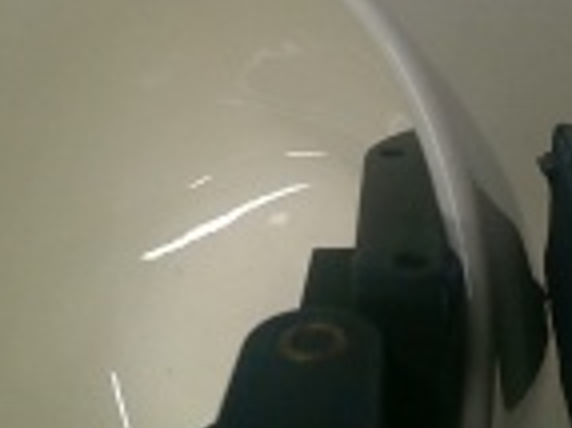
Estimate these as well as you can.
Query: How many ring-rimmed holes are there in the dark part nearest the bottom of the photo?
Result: One
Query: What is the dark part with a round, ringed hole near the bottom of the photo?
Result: Probably part of the gripper
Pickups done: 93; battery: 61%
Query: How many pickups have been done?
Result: 93 pickups have been done.
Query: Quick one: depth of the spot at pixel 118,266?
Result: approximately 7.1 in
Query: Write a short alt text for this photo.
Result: Dark gripper parts beside a curved rim, in front of a shiny, pale surface with bright streaks of reflected light.
